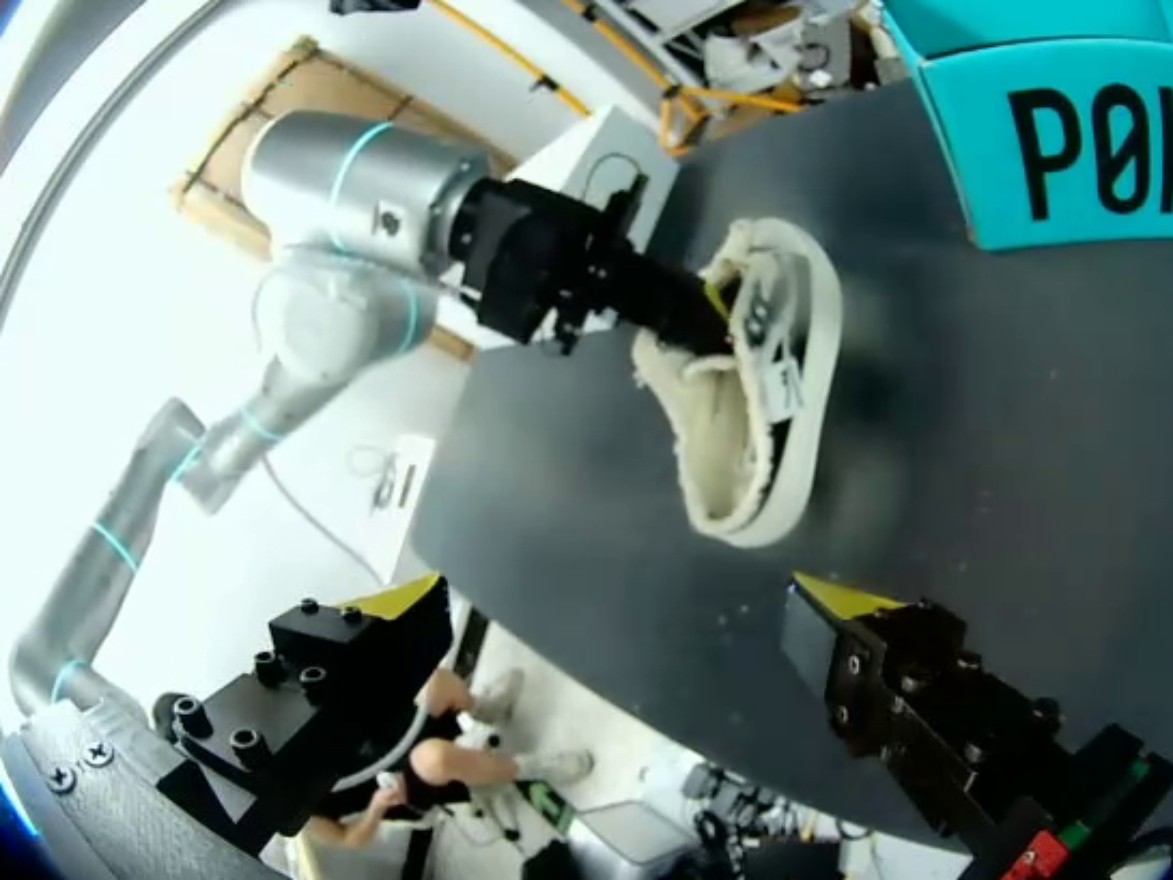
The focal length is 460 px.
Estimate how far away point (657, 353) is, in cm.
30.5
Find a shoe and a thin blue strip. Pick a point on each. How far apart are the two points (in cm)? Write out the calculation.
Shoe: at (756, 392), depth: about 24.7 cm
Thin blue strip: at (377, 128), depth: about 22.8 cm
Offset across the image: about 30.1 cm
Depth offset = 24.7 - 22.8 = 1.9 cm
Distance = sqrt(offset across the image^2 + depth offset^2) = sqrt(30.1^2 + 1.9^2) = 30.2 cm
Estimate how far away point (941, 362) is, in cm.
24.0
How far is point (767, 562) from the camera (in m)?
0.28
